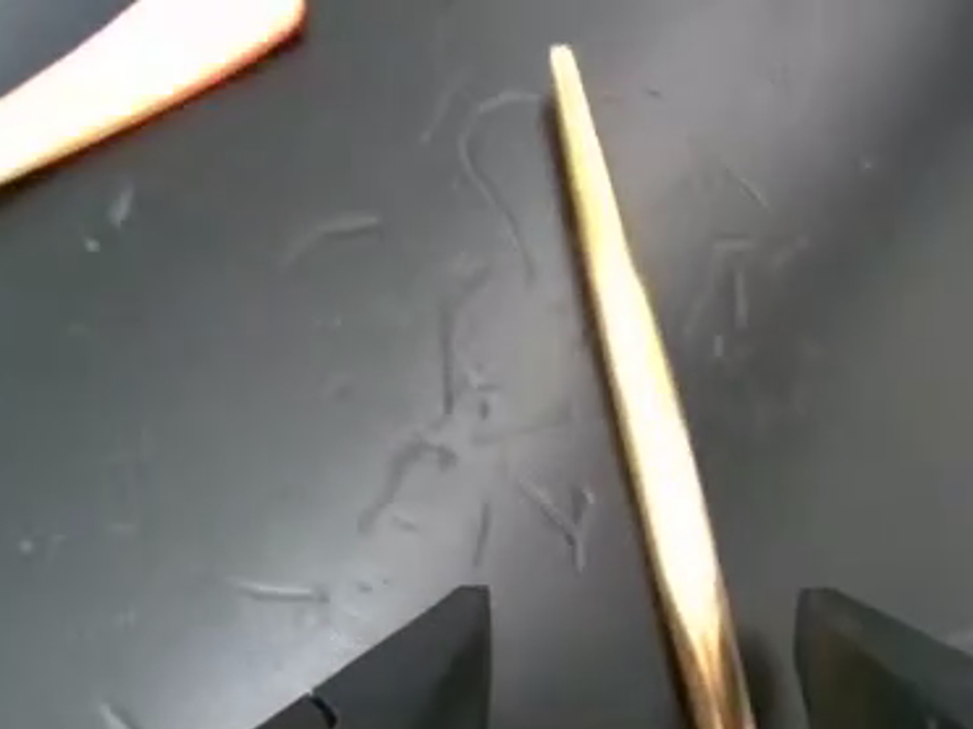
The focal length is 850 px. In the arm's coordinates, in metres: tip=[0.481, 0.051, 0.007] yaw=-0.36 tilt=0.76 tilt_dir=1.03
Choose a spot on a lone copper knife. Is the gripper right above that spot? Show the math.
Lone copper knife: pixel (654, 473)
Spot straight below the gripper: (638, 636)
Offset right in the picture ≈ 0.002 m
Offset up in the picture ≈ 0.023 m
Picture right, in the arm's axes = (cos(yaw), sin(yaw)) = (cos(-0.36), sin(-0.36)) = (0.936, -0.352)
Picture up, in the arm's axes = (-sin(yaw), cos(yaw)) = (0.352, 0.936)
Move = offset right × picture right + offset up × picture up = 0.002 × (0.936, -0.352) + 0.023 × (0.352, 0.936) = (0.010, 0.021) m
Target = tip + move = (0.481, 0.051) + (0.010, 0.021) = (0.491, 0.072) m
Length of the move = √(0.010² + 0.021²) = 0.023 m
Lined up (within 0.02 m)? 0.023 ≥ 0.02, so no
